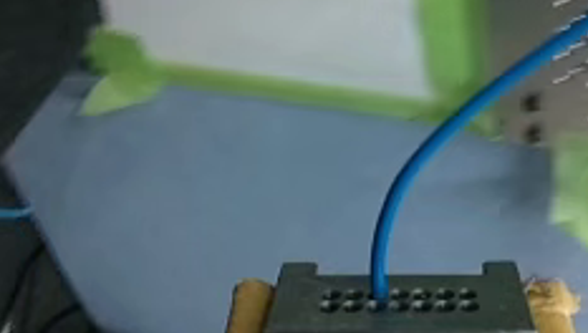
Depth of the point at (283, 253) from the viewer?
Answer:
74.5 cm
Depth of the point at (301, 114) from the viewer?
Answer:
59.8 cm
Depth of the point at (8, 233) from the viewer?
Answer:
84.4 cm
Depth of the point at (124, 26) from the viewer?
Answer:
60.1 cm
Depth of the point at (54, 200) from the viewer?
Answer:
83.5 cm
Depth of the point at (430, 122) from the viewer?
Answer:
54.0 cm
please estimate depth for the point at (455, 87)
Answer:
50.5 cm
